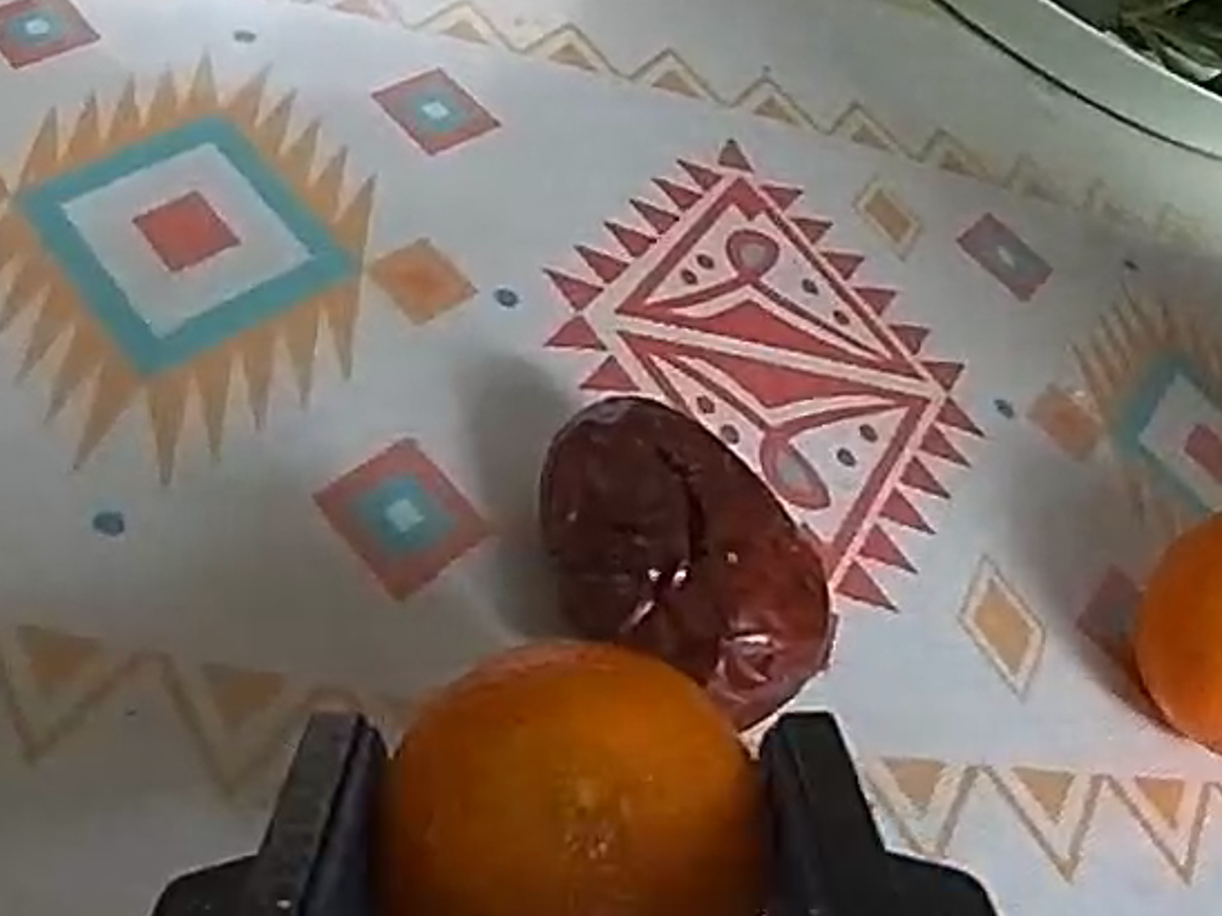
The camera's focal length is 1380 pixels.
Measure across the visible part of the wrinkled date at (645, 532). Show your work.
Physical size ≈ 3.9 cm
Edge pixels: (542, 474), (831, 638)
Apparent size = sqrt((831 - 542)^2 + (638 - 474)^2) = 332 px
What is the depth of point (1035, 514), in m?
0.21
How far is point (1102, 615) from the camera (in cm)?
19.5
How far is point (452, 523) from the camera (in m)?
0.17
